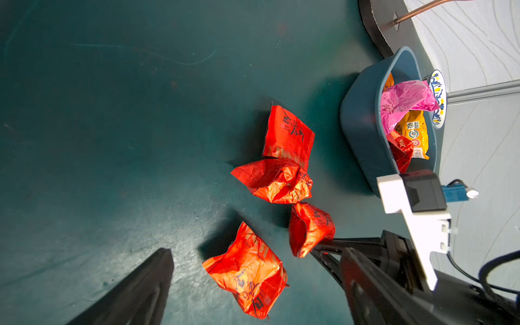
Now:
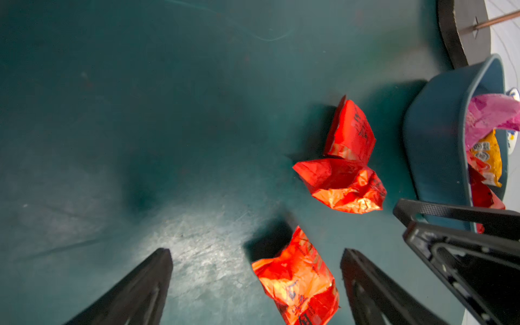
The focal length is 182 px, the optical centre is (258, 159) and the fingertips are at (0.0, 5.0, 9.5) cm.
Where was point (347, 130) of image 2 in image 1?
[278, 132]
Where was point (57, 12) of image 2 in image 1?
out of view
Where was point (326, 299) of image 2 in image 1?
[275, 281]
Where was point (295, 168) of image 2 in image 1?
[232, 173]
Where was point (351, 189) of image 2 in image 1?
[285, 184]
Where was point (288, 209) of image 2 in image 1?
[235, 209]
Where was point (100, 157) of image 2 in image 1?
[37, 194]
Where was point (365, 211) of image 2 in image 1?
[297, 200]
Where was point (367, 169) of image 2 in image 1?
[290, 165]
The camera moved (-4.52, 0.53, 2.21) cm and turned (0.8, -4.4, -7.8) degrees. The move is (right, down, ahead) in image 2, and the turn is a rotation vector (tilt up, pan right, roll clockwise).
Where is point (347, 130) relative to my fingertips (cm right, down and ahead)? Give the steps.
In image 1: (278, 132)
Lens distortion: small
Corrected for the turn = (278, 132) rotated by (-0.8, 4.4, 7.8) degrees = (296, 138)
Parallax in x = 296 − 347 = -51 px
Pixels from centre = 296 − 258 = 38 px
Depth = (focal length × move right − pixels from centre × move ahead) / parallax = (182 × (-4.52) − 38 × 2.21) / (-51) = (-822.64 − 83.98) / (-51) = -906.62 / (-51) = 17.8 cm
Right of the camera ≈ 8.7 cm
Down from the camera ≈ -2.6 cm
Offset = (right, down, depth) − fingertips = (8.7, -2.6, 17.8) − (0.0, 5.0, 9.5) = (8.7, -7.6, 8.3) cm
Between the fingers? no
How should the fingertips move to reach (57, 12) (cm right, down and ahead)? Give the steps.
In image 1: out of view, so can't triangulate
Depth ≈ 9.5 cm
Right of the camera ≈ -10.6 cm
Down from the camera ≈ -7.2 cm
Offset = (right, down, depth) − fingertips = (-10.6, -7.2, 9.5) − (0.0, 5.0, 9.5) = (-10.6, -12.2, 0.0) cm
Between the fingers? no
